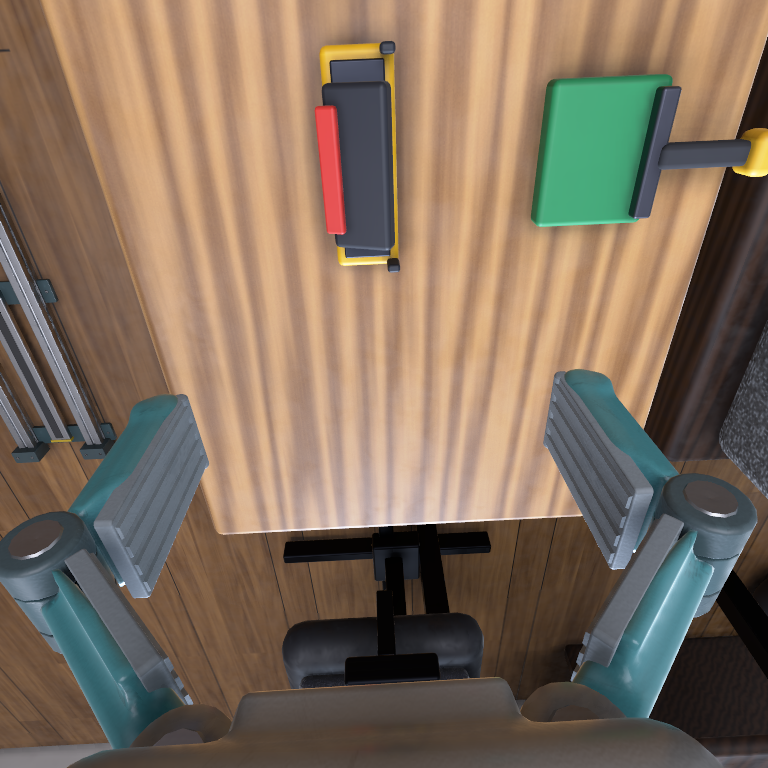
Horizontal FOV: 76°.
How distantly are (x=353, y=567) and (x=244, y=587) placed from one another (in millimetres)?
439

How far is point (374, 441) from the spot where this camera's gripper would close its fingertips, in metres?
0.498

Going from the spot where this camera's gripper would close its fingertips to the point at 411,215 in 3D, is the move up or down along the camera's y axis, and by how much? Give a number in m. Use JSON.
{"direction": "up", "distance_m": 0.174}

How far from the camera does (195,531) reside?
1724mm

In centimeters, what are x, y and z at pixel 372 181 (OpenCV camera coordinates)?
(-1.0, -16.8, 40.7)

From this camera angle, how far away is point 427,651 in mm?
1151

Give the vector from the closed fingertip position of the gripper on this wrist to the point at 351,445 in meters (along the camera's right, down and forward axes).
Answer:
(-0.039, 0.070, 0.496)

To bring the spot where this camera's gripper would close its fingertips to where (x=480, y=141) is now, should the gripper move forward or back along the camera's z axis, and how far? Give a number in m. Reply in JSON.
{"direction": "forward", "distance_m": 0.308}

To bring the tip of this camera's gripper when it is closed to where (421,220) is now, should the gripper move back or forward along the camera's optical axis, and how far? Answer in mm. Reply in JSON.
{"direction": "forward", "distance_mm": 345}

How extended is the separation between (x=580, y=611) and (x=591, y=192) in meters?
2.079

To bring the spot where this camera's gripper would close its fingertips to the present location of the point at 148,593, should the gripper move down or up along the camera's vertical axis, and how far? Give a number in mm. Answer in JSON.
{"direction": "down", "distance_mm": 36}

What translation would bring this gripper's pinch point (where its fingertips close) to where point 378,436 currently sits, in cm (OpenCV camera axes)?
(-0.4, 5.8, 48.9)

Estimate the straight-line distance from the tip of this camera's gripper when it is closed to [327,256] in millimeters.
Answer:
390

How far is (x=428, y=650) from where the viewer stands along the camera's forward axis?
1.152m

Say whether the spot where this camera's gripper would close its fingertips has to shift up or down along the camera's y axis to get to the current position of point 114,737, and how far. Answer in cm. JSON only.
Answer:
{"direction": "down", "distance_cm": 4.0}

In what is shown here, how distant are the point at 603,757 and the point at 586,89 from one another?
0.474 metres

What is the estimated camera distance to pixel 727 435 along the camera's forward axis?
1.088 meters

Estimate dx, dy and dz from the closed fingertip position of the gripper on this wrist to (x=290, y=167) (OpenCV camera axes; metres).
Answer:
(-0.083, -0.209, 0.315)

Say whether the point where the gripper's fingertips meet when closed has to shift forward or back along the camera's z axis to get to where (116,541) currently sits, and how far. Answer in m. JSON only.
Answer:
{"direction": "back", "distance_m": 0.041}

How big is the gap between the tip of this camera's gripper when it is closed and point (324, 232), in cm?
38.6
